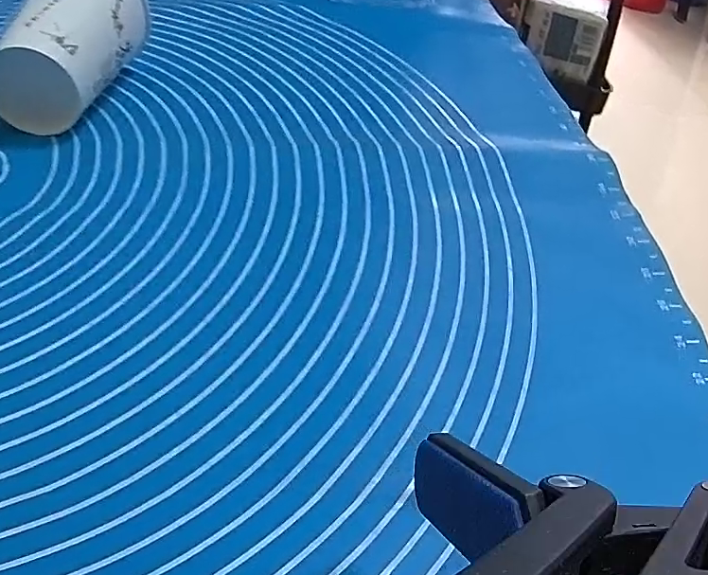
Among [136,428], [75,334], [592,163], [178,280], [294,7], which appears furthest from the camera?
[294,7]

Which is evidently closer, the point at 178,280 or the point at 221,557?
the point at 221,557

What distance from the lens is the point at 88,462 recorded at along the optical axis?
0.187m

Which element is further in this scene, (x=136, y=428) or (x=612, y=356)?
(x=612, y=356)

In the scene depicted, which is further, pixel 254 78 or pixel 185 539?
pixel 254 78

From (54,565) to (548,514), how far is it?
13.3cm

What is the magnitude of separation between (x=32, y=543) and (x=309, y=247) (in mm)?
149

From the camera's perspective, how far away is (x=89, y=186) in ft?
0.913

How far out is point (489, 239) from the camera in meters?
0.287

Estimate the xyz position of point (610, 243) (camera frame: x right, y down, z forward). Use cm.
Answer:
(11.4, -1.8, 29.7)

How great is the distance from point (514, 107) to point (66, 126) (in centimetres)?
23.5

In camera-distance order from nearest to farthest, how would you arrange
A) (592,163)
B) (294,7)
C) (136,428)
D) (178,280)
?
(136,428), (178,280), (592,163), (294,7)

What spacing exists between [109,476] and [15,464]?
28 millimetres

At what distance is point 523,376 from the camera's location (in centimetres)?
23.5

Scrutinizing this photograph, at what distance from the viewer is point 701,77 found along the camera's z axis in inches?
67.57

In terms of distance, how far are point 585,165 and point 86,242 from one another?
0.787 ft

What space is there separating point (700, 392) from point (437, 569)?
12.7 cm

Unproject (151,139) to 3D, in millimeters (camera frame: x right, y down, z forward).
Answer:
(-91, -68, 310)

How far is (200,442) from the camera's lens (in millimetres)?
199

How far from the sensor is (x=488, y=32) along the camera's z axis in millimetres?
457

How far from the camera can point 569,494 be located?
9.4 centimetres

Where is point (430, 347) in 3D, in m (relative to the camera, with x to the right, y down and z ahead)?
(0.026, 0.020, 0.240)

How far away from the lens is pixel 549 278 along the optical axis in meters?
0.274
